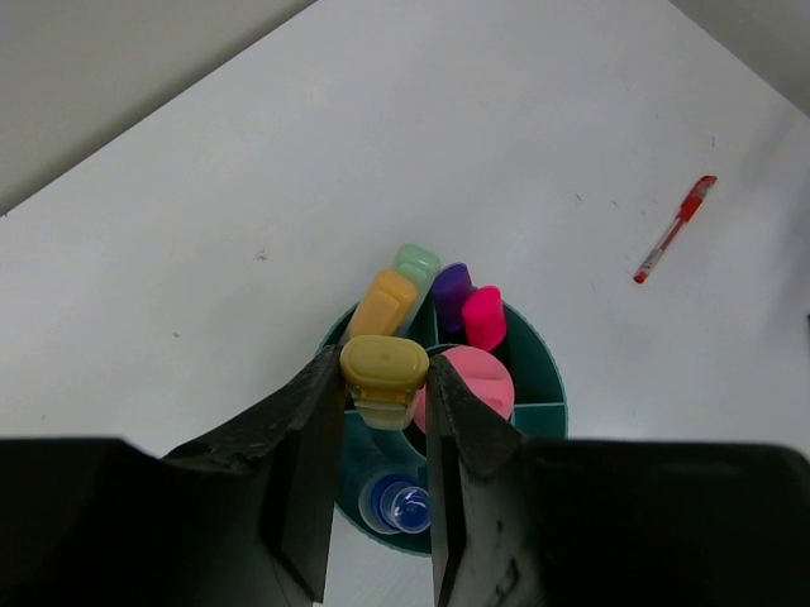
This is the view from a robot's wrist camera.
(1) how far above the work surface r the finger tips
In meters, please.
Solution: The drop is 0.211m.
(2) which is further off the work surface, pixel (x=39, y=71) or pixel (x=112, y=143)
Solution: Pixel (x=39, y=71) is higher.
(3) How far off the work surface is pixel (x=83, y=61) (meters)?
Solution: It's 0.069m up.
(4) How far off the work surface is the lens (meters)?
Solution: It's 0.358m up.
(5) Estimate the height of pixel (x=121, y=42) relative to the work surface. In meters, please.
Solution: Its height is 0.066m.
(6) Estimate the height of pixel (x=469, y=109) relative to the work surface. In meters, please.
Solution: Its height is 0.000m.
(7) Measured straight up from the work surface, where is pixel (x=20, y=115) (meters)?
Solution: It's 0.059m up.
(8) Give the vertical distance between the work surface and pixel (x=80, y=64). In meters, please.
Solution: It's 0.068m up.
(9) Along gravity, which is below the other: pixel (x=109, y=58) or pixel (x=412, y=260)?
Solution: Pixel (x=109, y=58) is lower.
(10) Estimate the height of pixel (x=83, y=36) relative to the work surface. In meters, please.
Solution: It's 0.085m up.
